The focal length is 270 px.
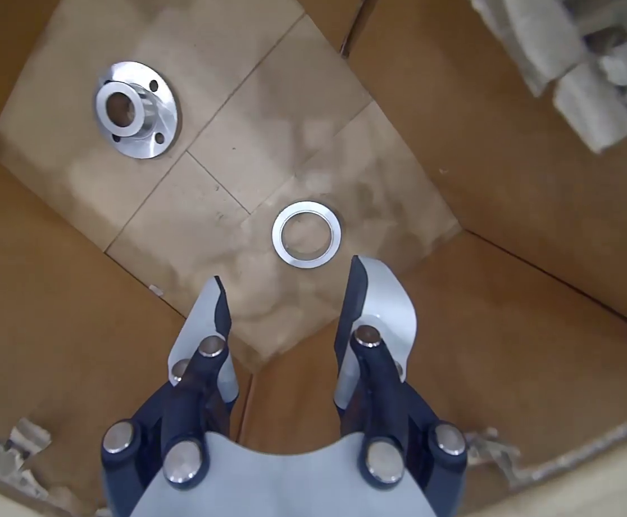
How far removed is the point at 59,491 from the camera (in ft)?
0.343

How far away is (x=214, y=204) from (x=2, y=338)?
0.466 feet

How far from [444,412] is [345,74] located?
194 mm

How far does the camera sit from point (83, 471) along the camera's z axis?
0.117 metres

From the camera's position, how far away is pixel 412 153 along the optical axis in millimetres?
190

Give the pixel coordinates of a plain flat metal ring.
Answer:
[308, 239]

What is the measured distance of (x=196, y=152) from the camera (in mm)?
186

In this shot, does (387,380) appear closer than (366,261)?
Yes

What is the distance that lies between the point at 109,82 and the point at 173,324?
0.604 feet

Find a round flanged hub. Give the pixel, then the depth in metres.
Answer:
[135,110], 0.157 metres

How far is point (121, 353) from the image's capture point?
0.173 meters

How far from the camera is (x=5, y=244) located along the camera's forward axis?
5.94 inches

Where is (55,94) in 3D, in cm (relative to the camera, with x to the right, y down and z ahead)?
(-17.5, -11.2, 16.4)

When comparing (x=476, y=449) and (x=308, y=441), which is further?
(x=308, y=441)

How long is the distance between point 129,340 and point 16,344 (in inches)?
2.55

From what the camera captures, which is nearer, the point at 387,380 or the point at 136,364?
the point at 387,380

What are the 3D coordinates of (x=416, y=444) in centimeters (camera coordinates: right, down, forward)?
(2.6, 4.8, 6.9)

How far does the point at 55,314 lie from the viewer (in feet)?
0.502

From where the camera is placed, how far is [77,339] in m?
0.154
